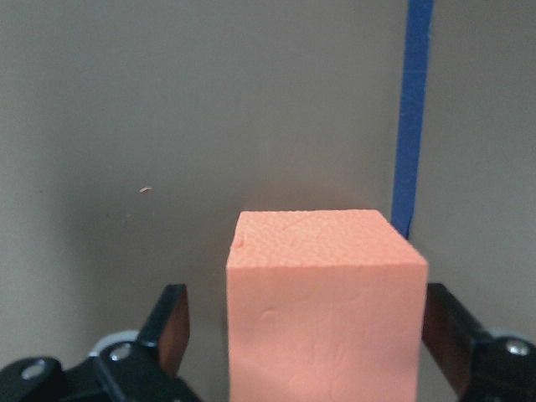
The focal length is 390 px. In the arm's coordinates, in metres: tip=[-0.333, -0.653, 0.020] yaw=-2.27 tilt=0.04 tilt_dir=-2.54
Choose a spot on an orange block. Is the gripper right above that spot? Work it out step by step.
Orange block: pixel (327, 285)
Spot straight below the gripper: (302, 294)
Error right in the image ≈ 0.003 m
Error up in the image ≈ 0.022 m
Image right, in the arm's axes = (cos(yaw), sin(yaw)) = (cos(-2.27), sin(-2.27)) = (-0.644, -0.765)
Image up, in the arm's axes = (-sin(yaw), cos(yaw)) = (0.765, -0.644)
Move = error right × image right + error up × image up = 0.003 × (-0.644, -0.765) + 0.022 × (0.765, -0.644) = (0.015, -0.016) m
New position = tip + move = (-0.333, -0.653) + (0.015, -0.016) = (-0.318, -0.669) m
Distance to move = √(0.015² + (-0.016)²) = 0.022 m
Lined up (within 0.02 m)? 0.022 ≥ 0.02, so no
